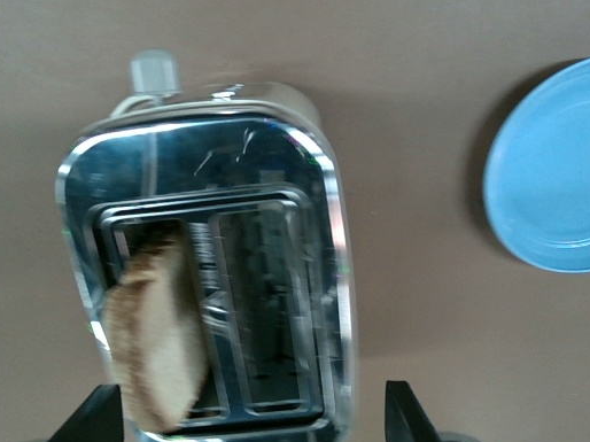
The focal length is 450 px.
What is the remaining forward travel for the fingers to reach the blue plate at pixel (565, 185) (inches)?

9.9 inches.

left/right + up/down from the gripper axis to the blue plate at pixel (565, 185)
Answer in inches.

To line the gripper up with the blue plate at pixel (565, 185) in its own frame, it should move 10.6 inches to the right and 3.0 inches up.

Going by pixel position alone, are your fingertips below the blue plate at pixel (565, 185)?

Yes.

